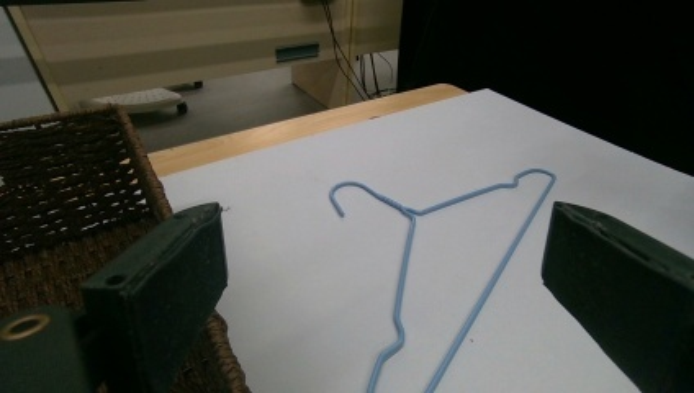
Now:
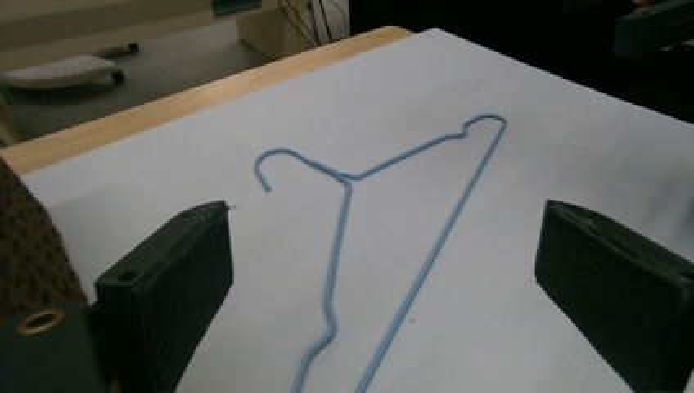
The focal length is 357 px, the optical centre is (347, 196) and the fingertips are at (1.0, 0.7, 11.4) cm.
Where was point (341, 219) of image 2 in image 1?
[407, 247]
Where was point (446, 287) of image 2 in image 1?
[502, 314]
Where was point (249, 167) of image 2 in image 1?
[325, 195]
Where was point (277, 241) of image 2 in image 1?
[350, 260]
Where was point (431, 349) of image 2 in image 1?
[490, 366]
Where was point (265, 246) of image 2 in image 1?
[340, 264]
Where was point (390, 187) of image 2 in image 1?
[449, 224]
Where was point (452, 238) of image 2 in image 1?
[507, 273]
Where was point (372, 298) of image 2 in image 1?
[436, 317]
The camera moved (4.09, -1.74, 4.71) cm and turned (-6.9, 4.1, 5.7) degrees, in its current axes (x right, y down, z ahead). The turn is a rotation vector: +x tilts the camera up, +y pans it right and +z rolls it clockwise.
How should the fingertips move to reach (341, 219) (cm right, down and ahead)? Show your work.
Same point in image 1: (407, 247)
Lens distortion: small
Without the rotation = (407, 247) rotated by (6.9, -4.1, -5.7) degrees = (383, 199)
Parallax in x = 383 - 341 = 42 px
Pixels from centre = 383 - 347 = 36 px
Depth = (focal length · move right - pixels from centre · move ahead) / parallax = (357 · 4.09 - 36 · 4.71) / 42 = (1460.13 - 169.56) / 42 = 1290.57 / 42 = 30.7 cm
Right of the camera = (x - centre x) · depth / focal length = (341 - 347) · 30.7 / 357 = -0.5 cm
Down from the camera = (y - centre y) · depth / focal length = (219 - 196) · 30.7 / 357 = 2.0 cm
Offset = (right, down, depth) - fingertips = (-0.5, 2.0, 30.7) - (1.0, 0.7, 11.4) = (-1.5, 1.3, 19.3) cm
Is that point where the fingertips would close? no
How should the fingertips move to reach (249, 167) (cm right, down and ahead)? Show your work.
Same point in image 1: (325, 195)
Lens distortion: small
Without the rotation = (325, 195) rotated by (6.9, -4.1, -5.7) degrees = (297, 155)
Parallax in x = 297 - 249 = 48 px
Pixels from centre = 297 - 347 = -50 px
Depth = (focal length · move right - pixels from centre · move ahead) / parallax = (357 · 4.09 - (-50) · 4.71) / 48 = (1460.13 - (-235.5)) / 48 = 1695.63 / 48 = 35.3 cm
Right of the camera = (x - centre x) · depth / focal length = (249 - 347) · 35.3 / 357 = -9.7 cm
Down from the camera = (y - centre y) · depth / focal length = (167 - 196) · 35.3 / 357 = -2.9 cm
Offset = (right, down, depth) - fingertips = (-9.7, -2.9, 35.3) - (1.0, 0.7, 11.4) = (-10.7, -3.6, 23.9) cm
Is that point where the fingertips would close? no
